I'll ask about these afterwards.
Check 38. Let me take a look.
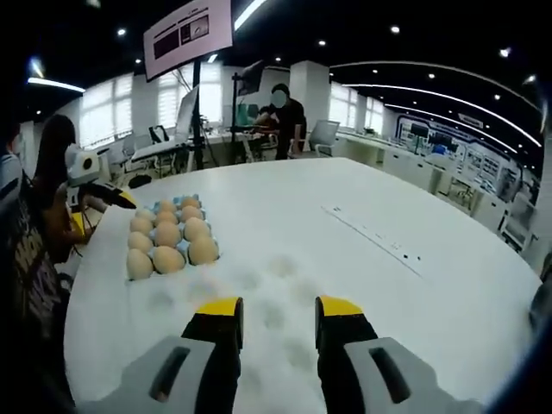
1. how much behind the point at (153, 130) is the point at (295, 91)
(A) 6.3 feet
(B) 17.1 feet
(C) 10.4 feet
(A) 6.3 feet
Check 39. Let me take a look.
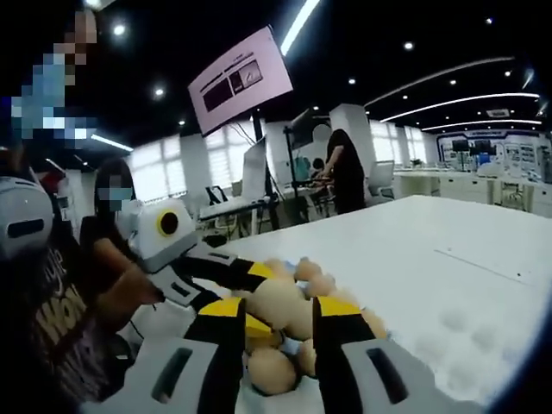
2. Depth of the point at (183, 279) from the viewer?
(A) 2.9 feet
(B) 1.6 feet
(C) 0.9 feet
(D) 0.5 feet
(D) 0.5 feet
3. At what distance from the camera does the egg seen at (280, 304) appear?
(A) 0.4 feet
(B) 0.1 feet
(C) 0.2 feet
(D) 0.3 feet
(A) 0.4 feet
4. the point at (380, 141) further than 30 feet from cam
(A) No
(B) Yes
(A) No
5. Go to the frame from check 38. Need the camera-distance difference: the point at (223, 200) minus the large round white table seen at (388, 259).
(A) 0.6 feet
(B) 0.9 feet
(A) 0.6 feet
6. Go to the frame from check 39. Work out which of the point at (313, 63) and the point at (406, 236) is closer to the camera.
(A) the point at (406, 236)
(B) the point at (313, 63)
(A) the point at (406, 236)
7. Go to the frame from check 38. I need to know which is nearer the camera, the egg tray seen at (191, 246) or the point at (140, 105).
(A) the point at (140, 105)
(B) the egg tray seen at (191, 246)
(B) the egg tray seen at (191, 246)
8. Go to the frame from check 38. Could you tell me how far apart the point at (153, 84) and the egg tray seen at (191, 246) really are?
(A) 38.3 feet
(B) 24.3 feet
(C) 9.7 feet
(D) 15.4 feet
(D) 15.4 feet
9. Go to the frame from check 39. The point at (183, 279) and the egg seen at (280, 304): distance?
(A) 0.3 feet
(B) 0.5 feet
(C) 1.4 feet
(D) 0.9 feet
(A) 0.3 feet
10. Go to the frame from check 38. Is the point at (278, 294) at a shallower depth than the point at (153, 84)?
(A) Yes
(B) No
(A) Yes
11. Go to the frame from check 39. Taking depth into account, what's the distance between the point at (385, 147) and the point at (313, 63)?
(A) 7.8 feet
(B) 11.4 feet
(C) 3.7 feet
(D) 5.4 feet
(B) 11.4 feet
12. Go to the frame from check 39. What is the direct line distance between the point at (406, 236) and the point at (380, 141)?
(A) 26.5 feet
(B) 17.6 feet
(B) 17.6 feet
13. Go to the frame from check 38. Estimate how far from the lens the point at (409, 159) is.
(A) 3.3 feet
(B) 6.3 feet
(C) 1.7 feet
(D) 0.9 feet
(B) 6.3 feet
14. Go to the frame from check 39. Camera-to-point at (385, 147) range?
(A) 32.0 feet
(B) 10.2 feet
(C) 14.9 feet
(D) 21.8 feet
(C) 14.9 feet
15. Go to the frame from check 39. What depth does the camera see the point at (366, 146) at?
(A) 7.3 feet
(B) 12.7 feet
(B) 12.7 feet
